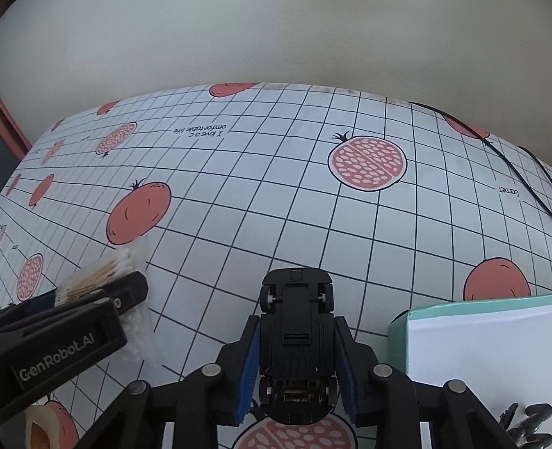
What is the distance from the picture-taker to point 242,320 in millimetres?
135

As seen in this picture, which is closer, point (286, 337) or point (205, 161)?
point (286, 337)

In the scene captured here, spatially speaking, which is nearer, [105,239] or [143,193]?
[105,239]

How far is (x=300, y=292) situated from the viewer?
0.358 ft

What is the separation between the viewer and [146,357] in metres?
0.119

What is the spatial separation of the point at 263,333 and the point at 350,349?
40 mm

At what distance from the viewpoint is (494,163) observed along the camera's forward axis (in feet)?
0.591

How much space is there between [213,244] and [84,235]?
150mm

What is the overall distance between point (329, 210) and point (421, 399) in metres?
0.131

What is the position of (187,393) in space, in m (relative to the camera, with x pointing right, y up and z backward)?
(-0.028, -0.049, -0.059)

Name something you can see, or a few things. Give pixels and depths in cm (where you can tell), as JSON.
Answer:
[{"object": "black toy car", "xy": [294, 336], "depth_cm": 10.0}, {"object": "black cable", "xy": [528, 187]}]

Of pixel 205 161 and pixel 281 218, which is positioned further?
pixel 205 161

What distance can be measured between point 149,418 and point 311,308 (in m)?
0.080

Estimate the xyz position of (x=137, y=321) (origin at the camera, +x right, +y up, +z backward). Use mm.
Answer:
(-80, -52, -121)

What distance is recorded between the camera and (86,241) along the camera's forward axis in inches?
7.51

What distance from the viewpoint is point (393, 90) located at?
11.79 inches

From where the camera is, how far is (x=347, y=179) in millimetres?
182

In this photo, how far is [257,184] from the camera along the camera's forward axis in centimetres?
19.1
